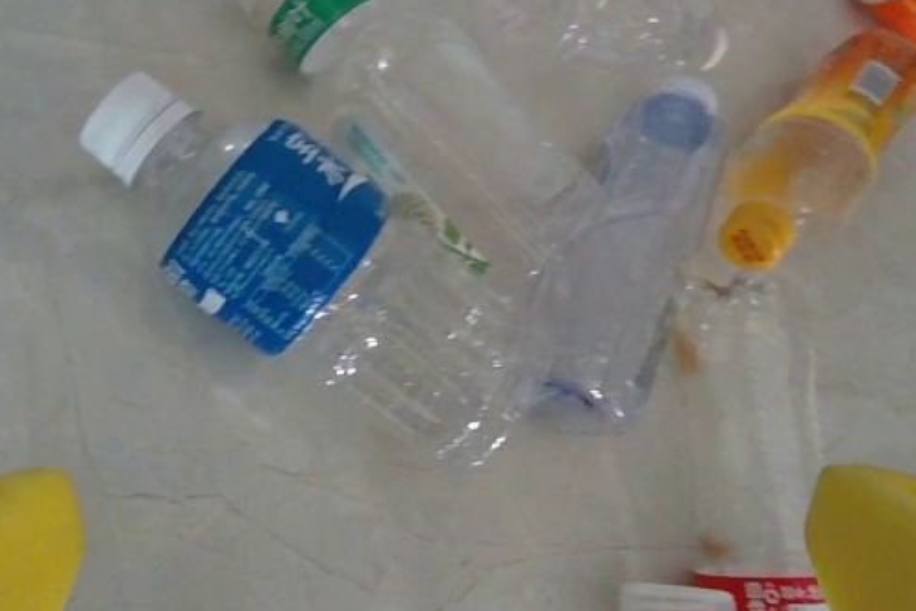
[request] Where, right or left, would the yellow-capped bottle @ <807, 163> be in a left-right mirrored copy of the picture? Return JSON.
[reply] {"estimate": "left"}
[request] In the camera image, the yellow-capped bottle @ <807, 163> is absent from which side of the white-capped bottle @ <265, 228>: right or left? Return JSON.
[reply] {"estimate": "left"}
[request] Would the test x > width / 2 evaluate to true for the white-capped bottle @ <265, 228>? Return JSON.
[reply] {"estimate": "no"}
